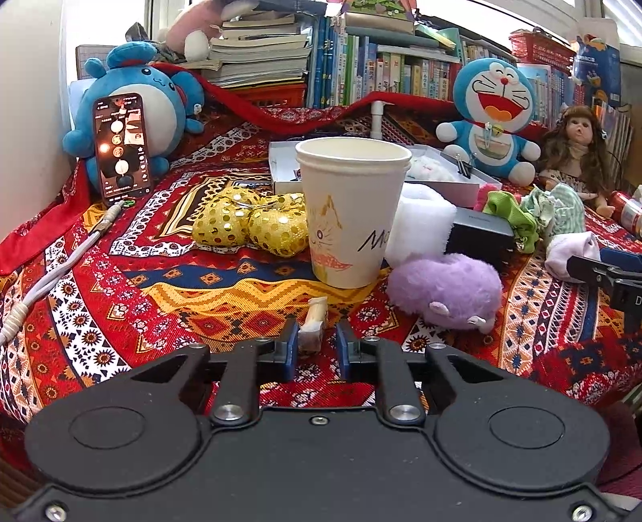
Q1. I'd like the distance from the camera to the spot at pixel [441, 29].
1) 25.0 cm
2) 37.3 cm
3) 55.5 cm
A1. 3

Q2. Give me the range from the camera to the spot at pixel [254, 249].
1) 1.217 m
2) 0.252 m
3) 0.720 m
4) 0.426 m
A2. 2

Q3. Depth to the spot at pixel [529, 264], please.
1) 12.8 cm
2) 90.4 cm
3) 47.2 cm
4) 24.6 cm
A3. 4

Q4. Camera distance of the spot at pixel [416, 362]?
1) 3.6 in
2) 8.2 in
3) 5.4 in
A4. 1

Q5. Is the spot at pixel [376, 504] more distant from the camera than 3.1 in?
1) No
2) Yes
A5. 1

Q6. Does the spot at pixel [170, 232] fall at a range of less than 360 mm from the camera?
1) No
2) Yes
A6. 2

